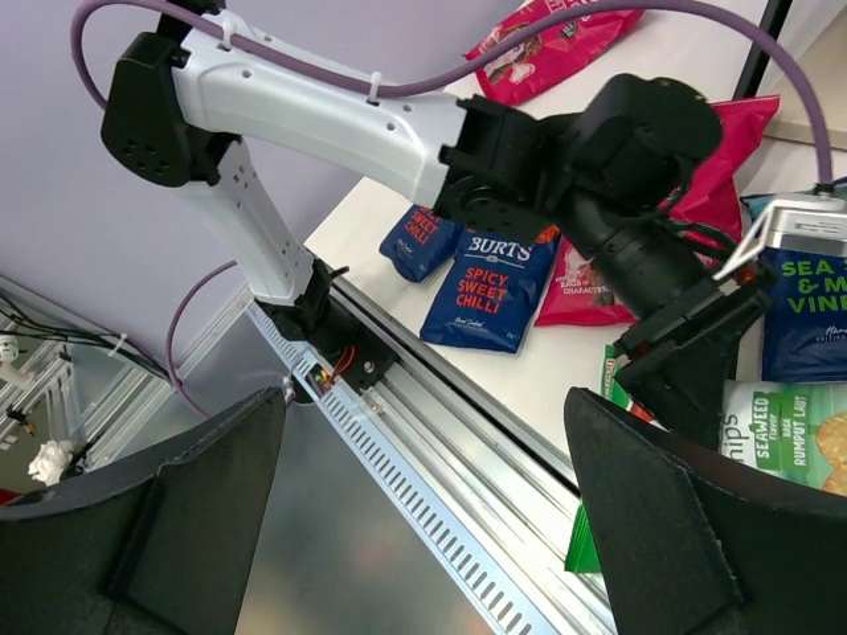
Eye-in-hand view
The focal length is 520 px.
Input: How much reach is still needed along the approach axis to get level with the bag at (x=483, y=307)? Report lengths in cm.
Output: 30.6 centimetres ahead.
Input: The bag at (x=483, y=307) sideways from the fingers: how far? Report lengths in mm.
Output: For the bag at (x=483, y=307): 64 millimetres right.
